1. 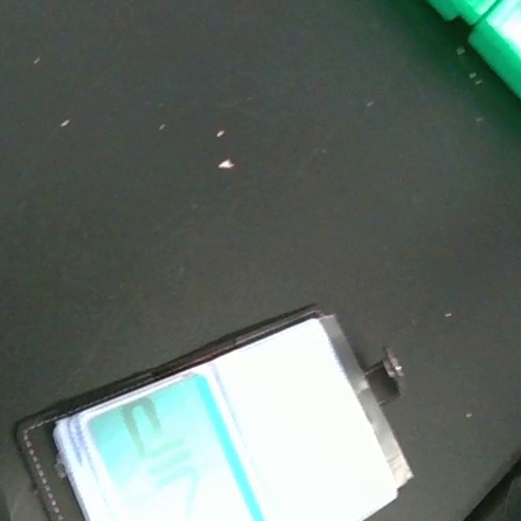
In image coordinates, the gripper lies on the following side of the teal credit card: right.
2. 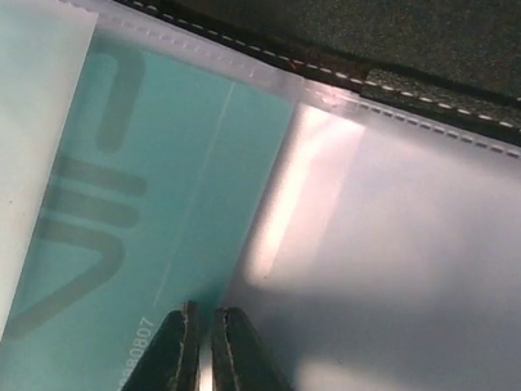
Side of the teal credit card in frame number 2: left.
